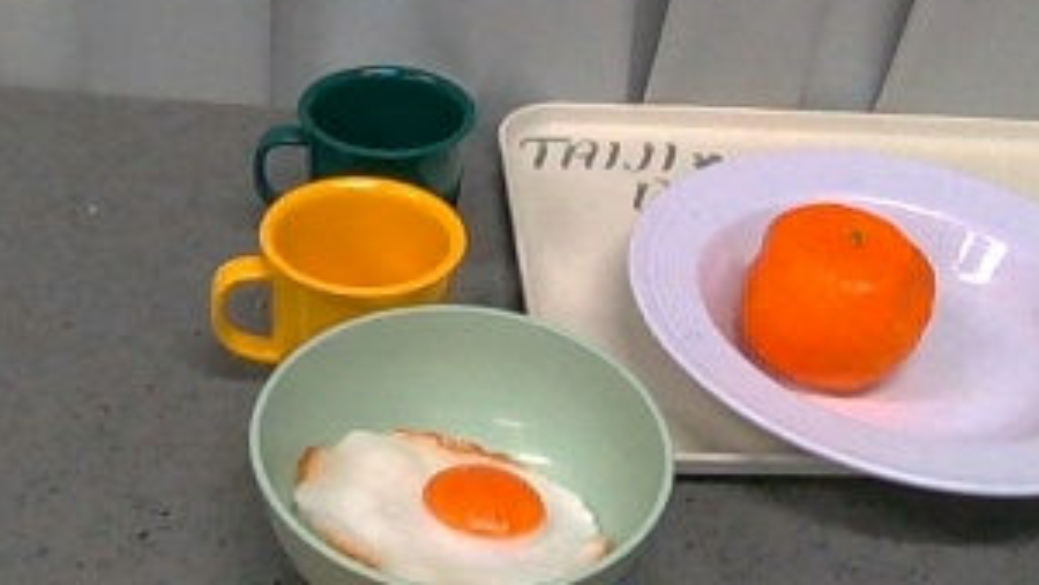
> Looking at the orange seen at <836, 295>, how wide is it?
0.069 m
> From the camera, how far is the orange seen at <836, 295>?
0.526 m
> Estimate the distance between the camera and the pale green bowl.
0.499 m
